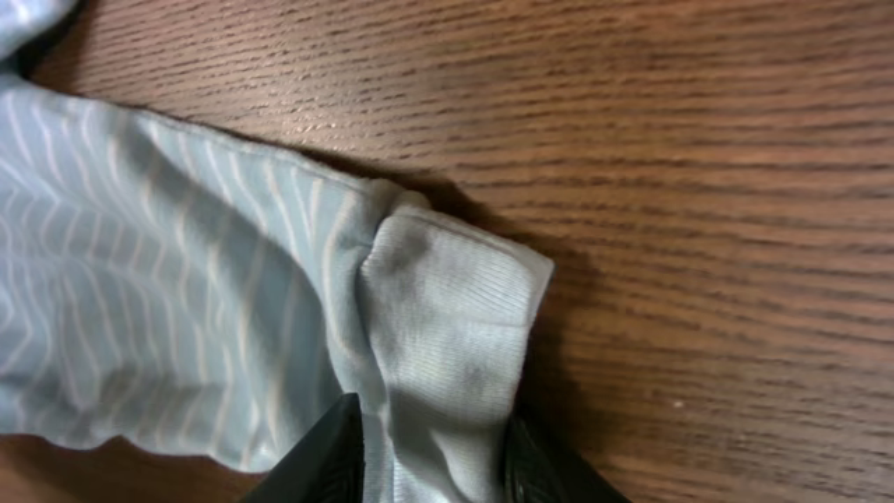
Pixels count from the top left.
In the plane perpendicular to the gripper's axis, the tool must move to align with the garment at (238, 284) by 0.05 m to the left and 0.02 m up.
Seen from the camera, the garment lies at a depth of 0.12 m.
